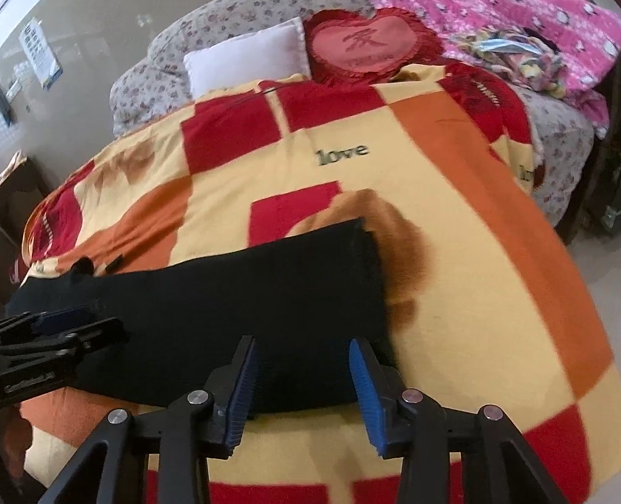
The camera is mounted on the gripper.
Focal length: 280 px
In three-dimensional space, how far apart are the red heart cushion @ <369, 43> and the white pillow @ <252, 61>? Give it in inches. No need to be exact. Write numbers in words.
Fourteen inches
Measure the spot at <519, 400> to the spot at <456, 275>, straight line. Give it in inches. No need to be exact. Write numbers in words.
Three inches
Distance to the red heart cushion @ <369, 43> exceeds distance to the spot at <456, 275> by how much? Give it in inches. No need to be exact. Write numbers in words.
Nineteen inches
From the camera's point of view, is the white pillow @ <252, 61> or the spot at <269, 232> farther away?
The white pillow @ <252, 61>
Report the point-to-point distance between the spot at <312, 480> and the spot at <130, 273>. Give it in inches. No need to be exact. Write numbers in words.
Nine inches
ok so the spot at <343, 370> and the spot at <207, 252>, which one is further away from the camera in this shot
The spot at <207, 252>
